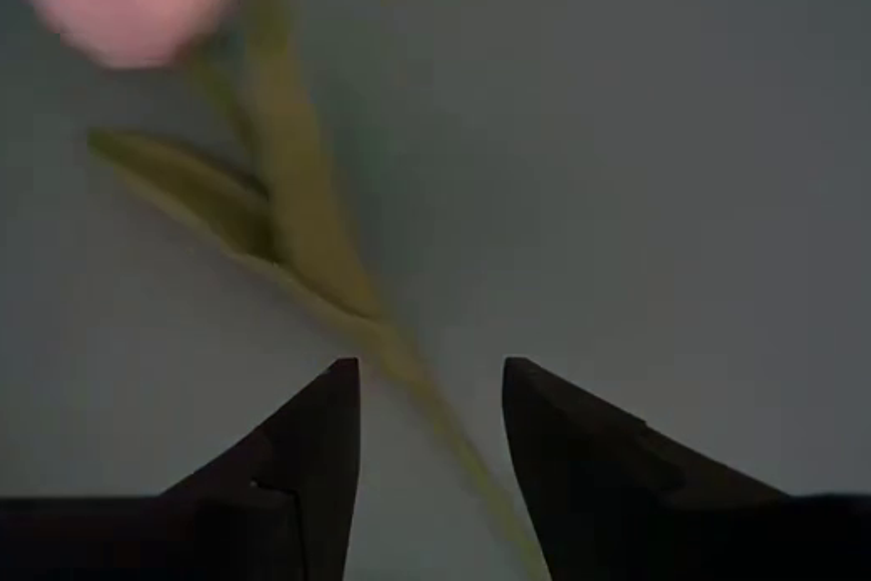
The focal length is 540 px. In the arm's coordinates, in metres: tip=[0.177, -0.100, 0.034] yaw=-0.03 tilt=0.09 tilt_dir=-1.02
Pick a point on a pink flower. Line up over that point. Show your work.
Pink flower: pixel (132, 14)
Where the gripper would land: (411, 282)
Offset right in the picture ≈ -0.062 m
Offset up in the picture ≈ 0.068 m
Picture right, in the arm's axes = (cos(yaw), sin(yaw)) = (cos(-0.03), sin(-0.03)) = (1.000, -0.030)
Picture up, in the arm's axes = (-sin(yaw), cos(yaw)) = (0.030, 1.000)
Move = offset right × picture right + offset up × picture up = -0.062 × (1.000, -0.030) + 0.068 × (0.030, 1.000) = (-0.060, 0.070) m
New position = tip + move = (0.177, -0.100) + (-0.060, 0.070) = (0.117, -0.030) m
Distance to move = √((-0.060)² + 0.070²) = 0.092 m
Lined up already (within 0.02 m)? 0.092 ≥ 0.02, so no
